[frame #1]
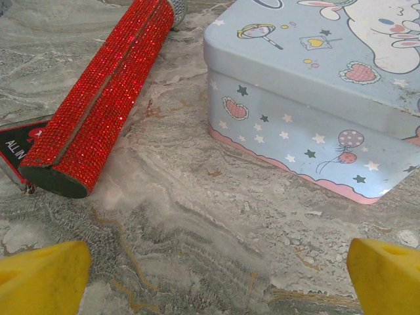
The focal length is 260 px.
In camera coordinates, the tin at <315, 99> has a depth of 0.120 meters.
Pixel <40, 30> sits 0.272 meters from the camera.
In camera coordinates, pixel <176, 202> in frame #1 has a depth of 0.159 meters.
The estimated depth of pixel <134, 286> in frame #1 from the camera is 0.131 meters.
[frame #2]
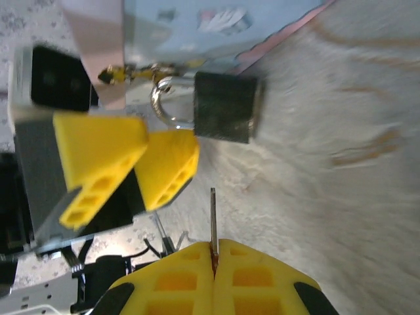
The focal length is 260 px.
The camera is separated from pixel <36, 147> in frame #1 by 0.137 meters.
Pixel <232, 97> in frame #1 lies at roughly 0.148 meters from the camera.
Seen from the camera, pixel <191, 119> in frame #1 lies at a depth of 0.200 meters.
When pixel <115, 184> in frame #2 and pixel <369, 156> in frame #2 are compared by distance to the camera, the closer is pixel <369, 156> in frame #2.
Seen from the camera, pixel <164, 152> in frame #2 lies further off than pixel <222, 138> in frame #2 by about 0.028 meters.
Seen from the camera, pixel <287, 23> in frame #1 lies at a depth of 0.139 meters.
